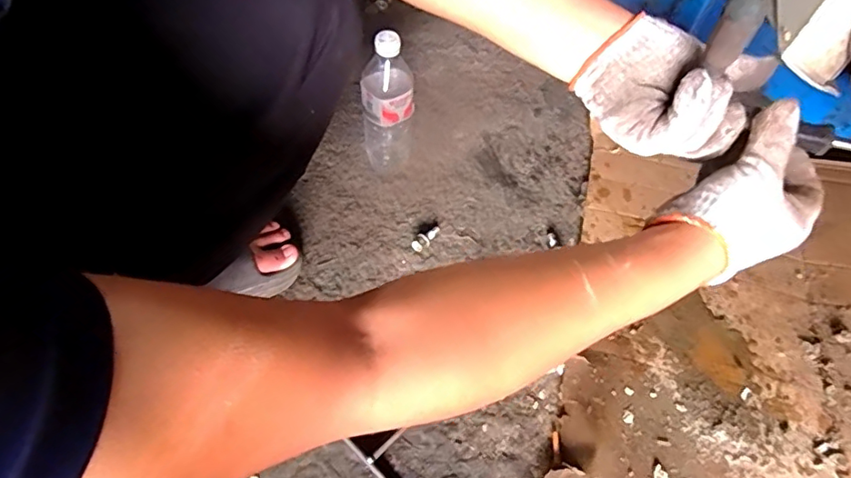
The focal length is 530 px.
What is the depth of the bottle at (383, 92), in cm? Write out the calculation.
Endpoints: (385, 28), (390, 171)
Real size ≈ 20.2 cm
Size in pixels = √((390 − 385)² + (171 − 28)²) = 143 px
Depth = focal length × real size / size in pixels = 530 × 20.2 / 143 = 74.9 cm
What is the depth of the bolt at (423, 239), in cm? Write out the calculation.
Endpoints: (436, 225), (417, 252)
Real size ≈ 4.5 cm
Size in pixels = √((436 − 417)² + (252 − 225)²) = 33 px
Depth = focal length × real size / size in pixels = 530 × 4.5 / 33 = 72.3 cm
